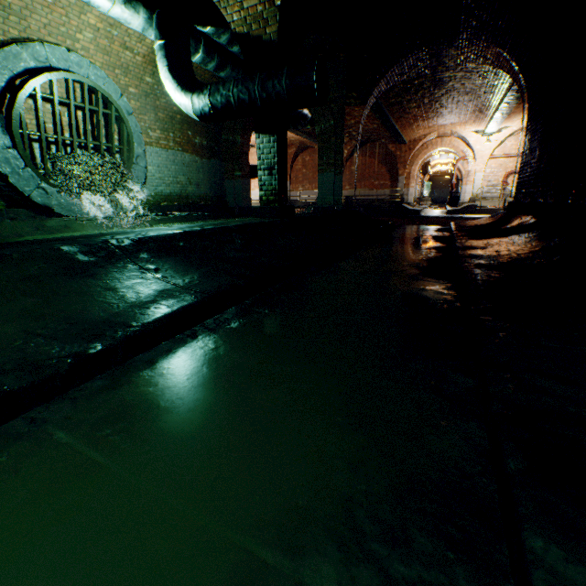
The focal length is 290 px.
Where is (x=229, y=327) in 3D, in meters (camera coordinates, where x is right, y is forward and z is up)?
(-0.43, 1.97, -0.23)

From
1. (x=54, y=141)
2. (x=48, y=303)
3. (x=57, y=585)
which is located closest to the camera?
(x=57, y=585)

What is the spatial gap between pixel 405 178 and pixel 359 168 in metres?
3.64

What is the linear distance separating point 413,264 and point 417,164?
21283mm

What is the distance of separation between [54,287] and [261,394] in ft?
5.57

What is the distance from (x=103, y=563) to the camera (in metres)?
0.69

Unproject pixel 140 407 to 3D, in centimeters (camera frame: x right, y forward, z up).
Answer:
(-63, 121, -47)

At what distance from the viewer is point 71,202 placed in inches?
262

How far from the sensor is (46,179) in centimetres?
622

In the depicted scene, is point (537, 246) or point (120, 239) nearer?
point (120, 239)

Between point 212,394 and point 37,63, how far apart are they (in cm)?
807

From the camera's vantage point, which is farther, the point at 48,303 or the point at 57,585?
the point at 48,303

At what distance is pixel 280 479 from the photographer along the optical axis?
2.92 feet

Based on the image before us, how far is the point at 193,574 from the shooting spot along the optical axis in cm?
67

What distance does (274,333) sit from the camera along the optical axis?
6.13 ft

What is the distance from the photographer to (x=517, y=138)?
61.4ft

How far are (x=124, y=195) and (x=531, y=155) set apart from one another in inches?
396

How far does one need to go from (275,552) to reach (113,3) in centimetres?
742

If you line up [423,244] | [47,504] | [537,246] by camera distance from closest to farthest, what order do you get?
[47,504]
[537,246]
[423,244]

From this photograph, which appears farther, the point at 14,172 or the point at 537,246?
the point at 14,172

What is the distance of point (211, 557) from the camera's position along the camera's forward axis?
70cm

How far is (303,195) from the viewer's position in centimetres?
2602

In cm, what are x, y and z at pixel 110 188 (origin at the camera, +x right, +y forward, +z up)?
(-469, 753, 269)
